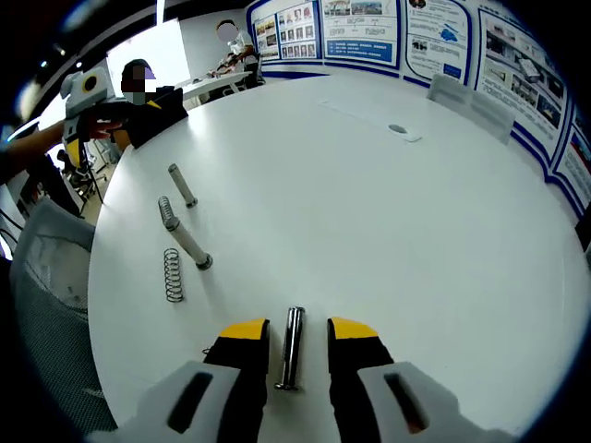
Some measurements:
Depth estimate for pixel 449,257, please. 5.7 inches
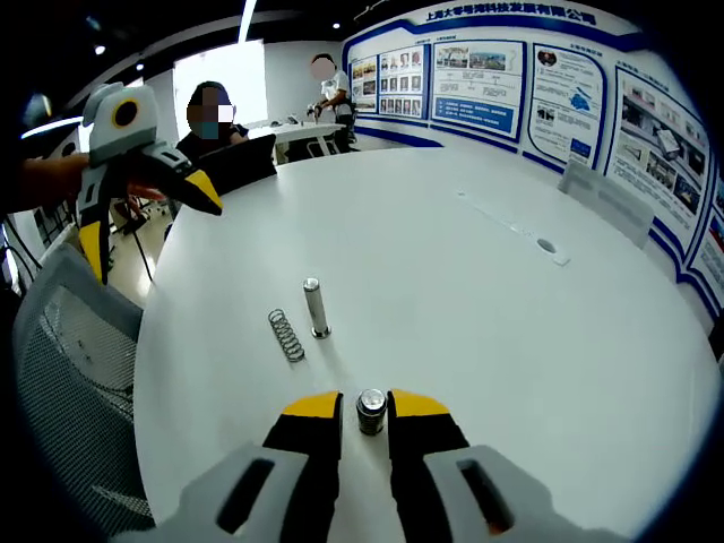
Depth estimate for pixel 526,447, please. 4.5 inches
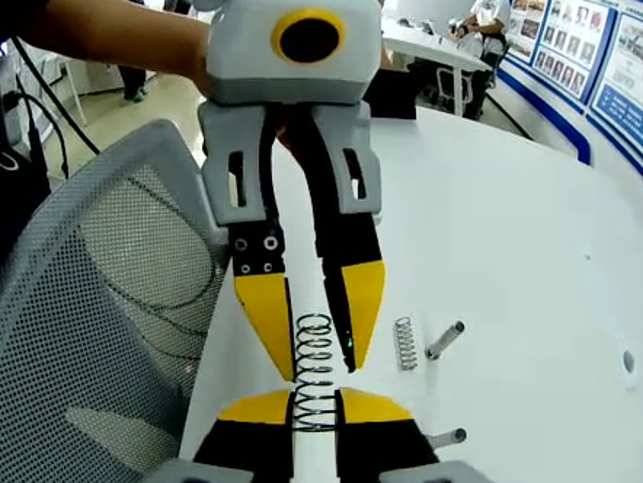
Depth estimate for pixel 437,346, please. 10.3 inches
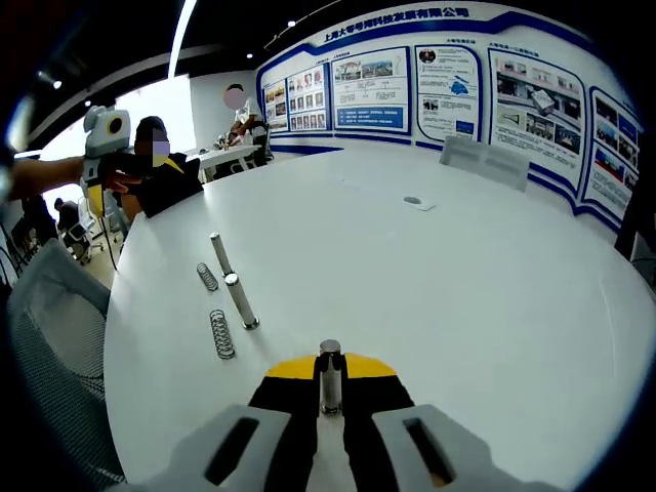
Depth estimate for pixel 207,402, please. 4.7 inches
